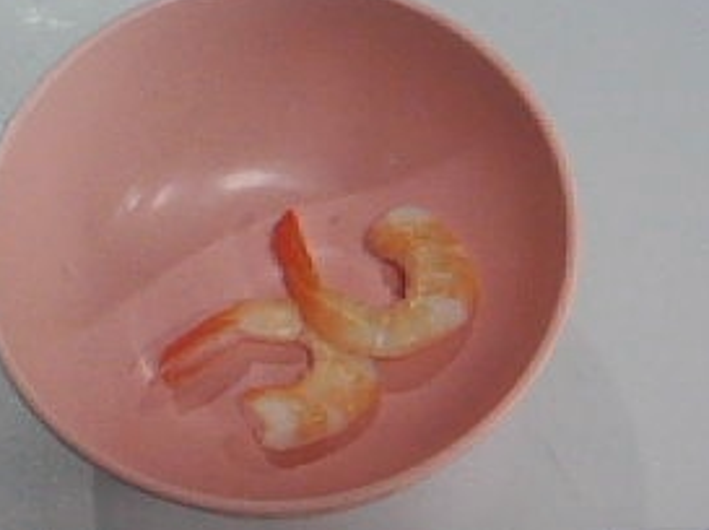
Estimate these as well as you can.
Operator: Work out how far point column 611, row 359 is from the camera's viewpoint.
Robot: Estimated at 13.2 inches.
Operator: For this image, determine the depth of point column 570, row 29.
Robot: 15.0 inches.
Operator: How far do you reckon point column 507, row 224 is from point column 611, row 359?
Robot: I get 2.0 inches.
Operator: how much farther is point column 219, row 422 compared to point column 333, row 505
Robot: Point column 219, row 422 is 2.3 inches farther back.
Operator: Estimate how far from the lens point column 507, row 224 is.
Robot: About 12.2 inches.
